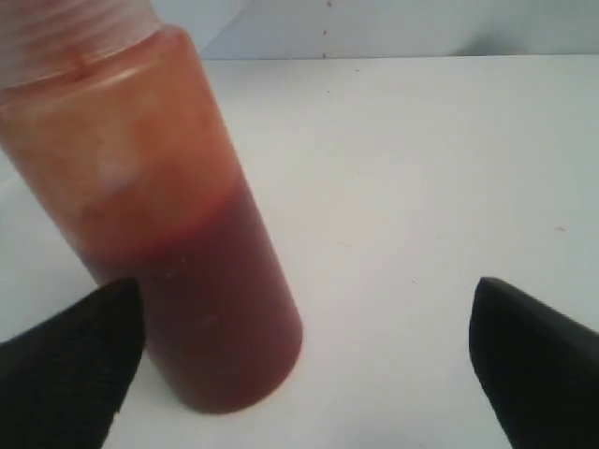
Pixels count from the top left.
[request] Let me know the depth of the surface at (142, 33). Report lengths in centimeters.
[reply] Close to 14.0 centimeters.
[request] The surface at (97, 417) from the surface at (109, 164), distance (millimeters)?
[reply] I get 72 millimeters.
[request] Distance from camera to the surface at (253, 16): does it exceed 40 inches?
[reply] No.
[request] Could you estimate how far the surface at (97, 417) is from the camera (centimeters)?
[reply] I'd say 8.8 centimeters.
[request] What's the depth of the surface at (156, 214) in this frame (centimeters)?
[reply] 14.7 centimeters, roughly.
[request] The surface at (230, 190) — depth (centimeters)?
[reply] Roughly 16.8 centimeters.
